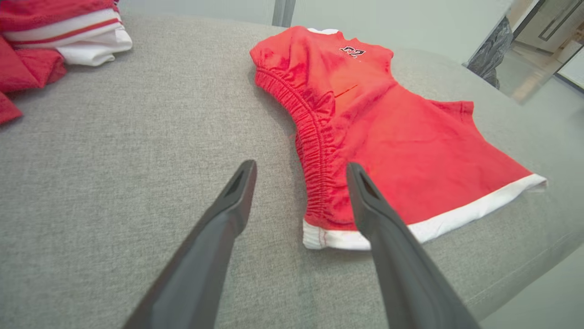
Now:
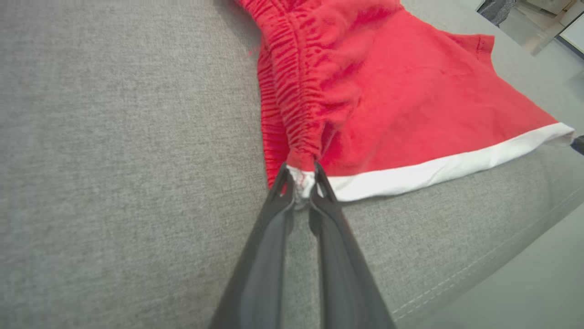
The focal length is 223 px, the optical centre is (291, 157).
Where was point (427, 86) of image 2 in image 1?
[418, 152]
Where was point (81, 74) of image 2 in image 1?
[171, 158]
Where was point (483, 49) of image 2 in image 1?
[466, 112]
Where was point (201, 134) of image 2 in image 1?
[252, 200]
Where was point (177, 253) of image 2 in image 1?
[240, 288]
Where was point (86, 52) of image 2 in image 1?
[172, 140]
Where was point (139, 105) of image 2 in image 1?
[211, 180]
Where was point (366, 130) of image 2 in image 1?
hidden
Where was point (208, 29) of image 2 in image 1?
[252, 117]
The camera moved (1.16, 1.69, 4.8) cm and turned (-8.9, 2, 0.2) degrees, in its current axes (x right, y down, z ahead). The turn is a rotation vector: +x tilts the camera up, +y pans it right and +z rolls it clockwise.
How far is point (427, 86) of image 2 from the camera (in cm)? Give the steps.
In image 1: (418, 152)
Lens distortion: small
Corrected for the turn = (418, 152) rotated by (8.9, -2, -0.2) degrees = (410, 117)
Parallax in y = 117 - 86 = 31 px
Pixels from centre = 117 - 157 = -40 px
Depth = (focal length * move down - pixels from centre * move ahead) / parallax = (223 * 1.69 - (-40) * 4.8) / 31 = (376.87 - (-192)) / 31 = 568.87 / 31 = 18.4 cm
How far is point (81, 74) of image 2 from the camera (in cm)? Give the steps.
In image 1: (171, 158)
Lens distortion: too large to triangulate
Estimated depth ~ 10.3 cm
